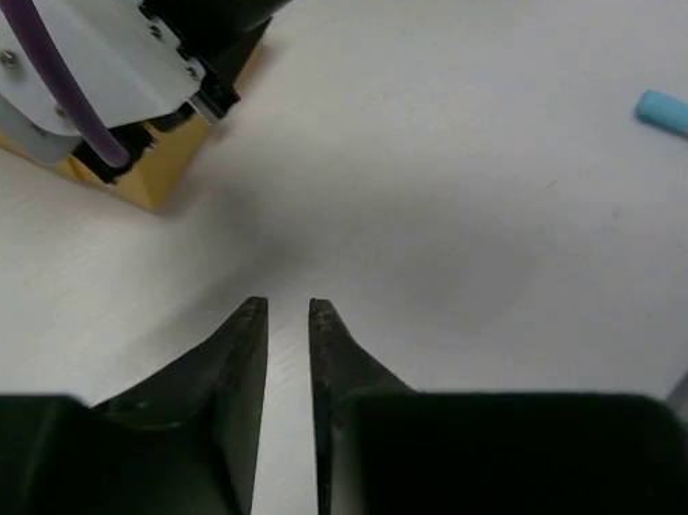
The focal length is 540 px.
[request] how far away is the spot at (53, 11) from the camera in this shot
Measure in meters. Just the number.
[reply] 0.150
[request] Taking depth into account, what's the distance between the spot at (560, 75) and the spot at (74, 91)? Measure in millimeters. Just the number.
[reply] 438
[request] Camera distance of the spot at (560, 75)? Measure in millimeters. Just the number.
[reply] 476
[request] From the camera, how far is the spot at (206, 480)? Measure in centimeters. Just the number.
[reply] 6.5
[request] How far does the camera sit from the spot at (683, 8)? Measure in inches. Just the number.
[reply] 20.9
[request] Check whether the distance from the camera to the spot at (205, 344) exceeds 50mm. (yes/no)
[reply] Yes.
